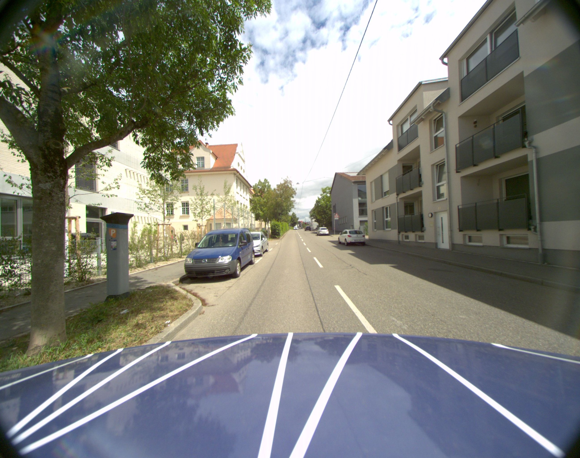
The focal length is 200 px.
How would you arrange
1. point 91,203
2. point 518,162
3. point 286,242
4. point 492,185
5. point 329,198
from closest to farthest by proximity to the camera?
point 518,162, point 492,185, point 91,203, point 286,242, point 329,198

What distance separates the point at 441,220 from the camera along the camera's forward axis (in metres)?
11.4

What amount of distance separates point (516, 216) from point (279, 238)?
81.4ft

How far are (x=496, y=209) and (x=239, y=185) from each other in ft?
117

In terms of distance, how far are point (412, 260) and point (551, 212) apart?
4.85 metres

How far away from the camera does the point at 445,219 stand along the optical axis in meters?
11.1

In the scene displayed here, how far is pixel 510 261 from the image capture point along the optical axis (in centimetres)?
762

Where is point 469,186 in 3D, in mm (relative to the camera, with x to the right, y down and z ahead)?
(8458, -2135, 9669)

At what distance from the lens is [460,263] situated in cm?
830

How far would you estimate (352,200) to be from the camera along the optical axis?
3408 centimetres

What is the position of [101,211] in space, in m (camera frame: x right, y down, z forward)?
(-12.93, -1.36, 13.92)

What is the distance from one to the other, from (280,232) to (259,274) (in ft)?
71.0

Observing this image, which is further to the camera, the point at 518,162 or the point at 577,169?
the point at 518,162

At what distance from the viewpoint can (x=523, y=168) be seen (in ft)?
26.7

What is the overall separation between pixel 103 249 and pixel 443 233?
14.3 meters

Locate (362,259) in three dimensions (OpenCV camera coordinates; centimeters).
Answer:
(387, 150, 1105)

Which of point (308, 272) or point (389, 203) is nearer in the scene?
point (308, 272)

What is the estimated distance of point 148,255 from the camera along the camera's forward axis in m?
8.27

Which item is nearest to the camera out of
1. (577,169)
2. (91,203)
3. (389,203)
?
(577,169)

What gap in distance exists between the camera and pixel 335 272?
312 inches

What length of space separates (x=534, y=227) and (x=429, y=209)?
5429 mm

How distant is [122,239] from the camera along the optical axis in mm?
4599

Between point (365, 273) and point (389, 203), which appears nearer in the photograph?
point (365, 273)
